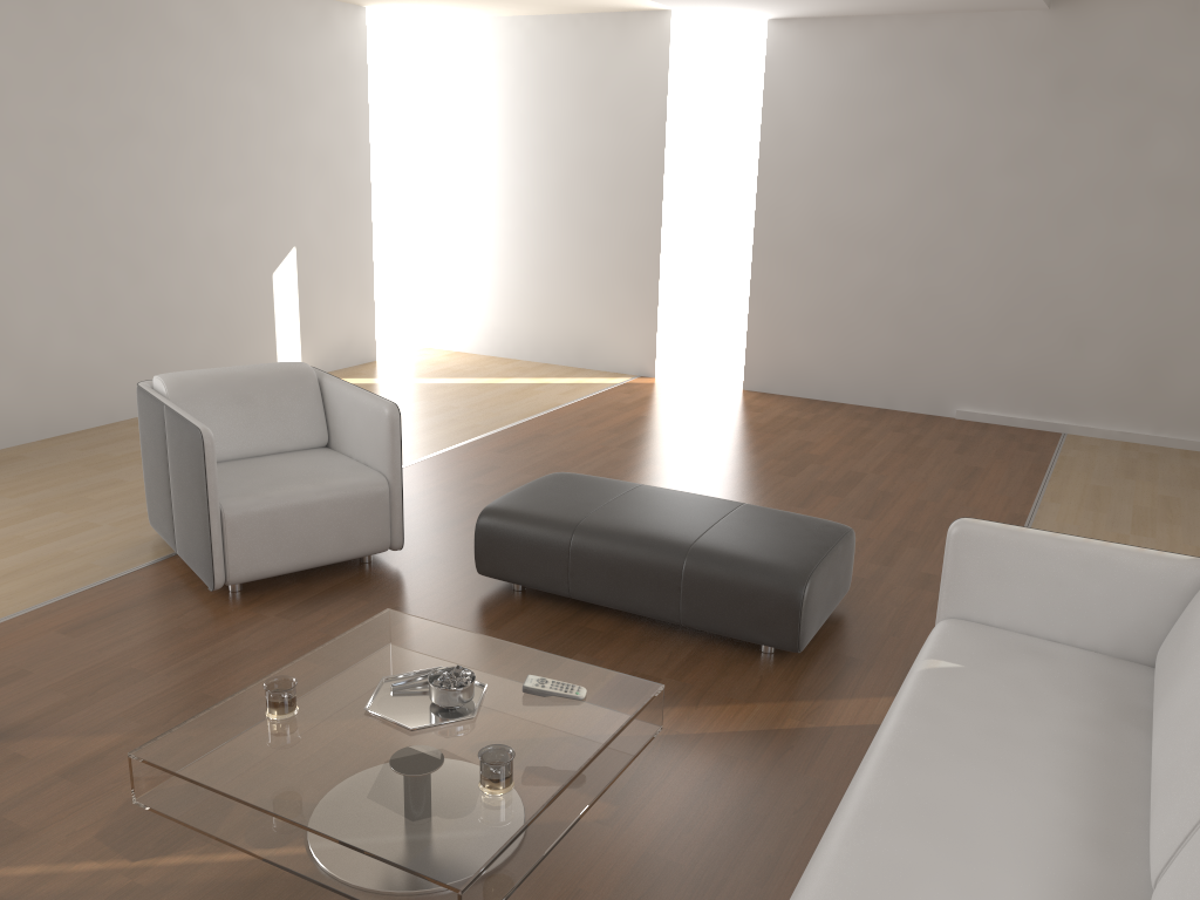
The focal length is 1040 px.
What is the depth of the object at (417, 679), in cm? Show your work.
Edges: (394, 678), (442, 670)
Physical span ≈ 12.3 cm
Span in pixels = √((442 - 394)² + (678 - 670)²) = 49 px
Distance = focal length · physical span / span in pixels = 1040 · 12.3 / 49 = 261.1 cm
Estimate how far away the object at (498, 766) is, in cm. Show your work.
Edges: (496, 744), (496, 794)
Physical span ≈ 10.9 cm
Span in pixels = 794 - 744 = 50 px
Distance = focal length · physical span / span in pixels = 1040 · 10.9 / 50 = 226.7 cm
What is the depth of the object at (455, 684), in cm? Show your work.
Edges: (428, 685), (475, 685)
Physical span ≈ 11.6 cm
Span in pixels = 475 - 428 = 47 px
Distance = focal length · physical span / span in pixels = 1040 · 11.6 / 47 = 256.7 cm
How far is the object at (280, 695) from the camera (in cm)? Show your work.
Edges: (279, 675), (279, 720)
Physical span ≈ 10.7 cm
Span in pixels = 720 - 675 = 45 px
Distance = focal length · physical span / span in pixels = 1040 · 10.7 / 45 = 247.3 cm
